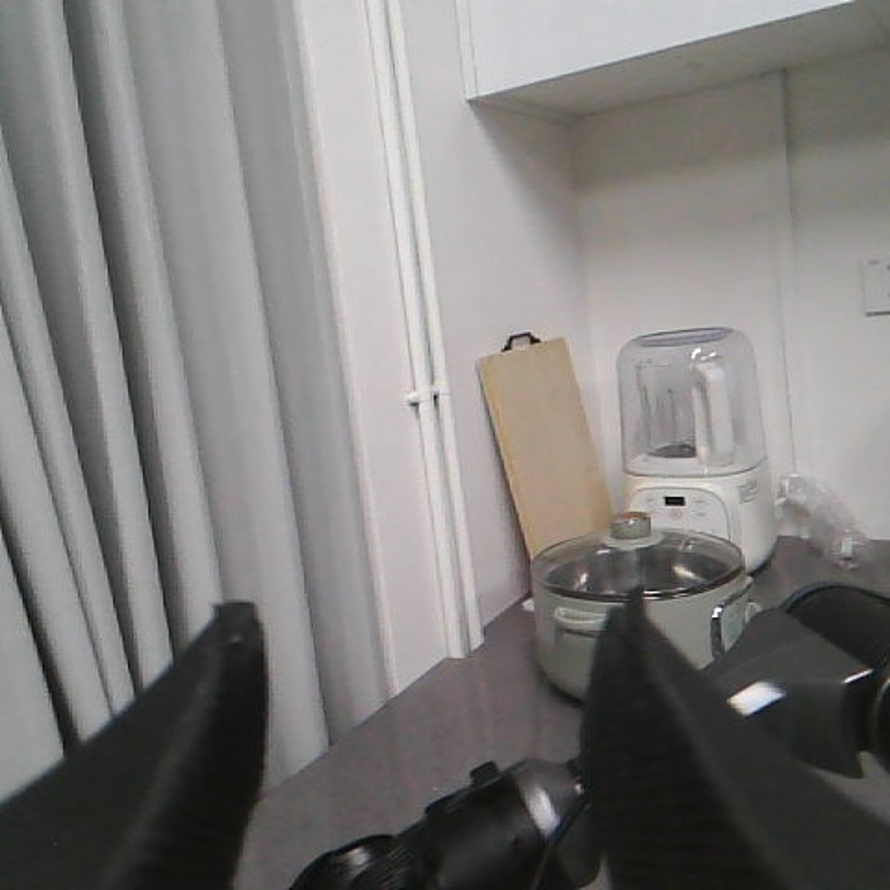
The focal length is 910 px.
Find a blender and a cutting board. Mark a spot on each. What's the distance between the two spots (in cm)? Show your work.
Blender: pixel (694, 436), depth ≈ 134.1 cm
Cutting board: pixel (542, 447), depth ≈ 134.7 cm
Difference in the image plane ≈ 22.3 cm
Depth difference = 134.7 - 134.1 = 0.6 cm
Straight-line distance = √(difference in the image plane² + depth difference²) = √(22.3² + 0.6²) = 22.3 cm
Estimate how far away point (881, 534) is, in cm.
140.5
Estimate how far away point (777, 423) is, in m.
1.457
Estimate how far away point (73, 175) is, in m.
0.766
